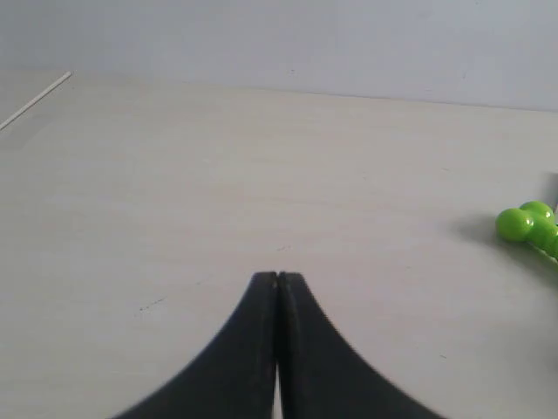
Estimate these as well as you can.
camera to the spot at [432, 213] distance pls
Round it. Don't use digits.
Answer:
forty-three centimetres
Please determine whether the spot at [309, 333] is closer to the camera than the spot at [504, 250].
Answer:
yes
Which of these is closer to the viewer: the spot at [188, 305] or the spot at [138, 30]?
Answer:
the spot at [188, 305]
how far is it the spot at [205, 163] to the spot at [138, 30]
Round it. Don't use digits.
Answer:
twenty-seven centimetres
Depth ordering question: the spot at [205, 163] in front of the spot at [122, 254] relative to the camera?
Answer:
no
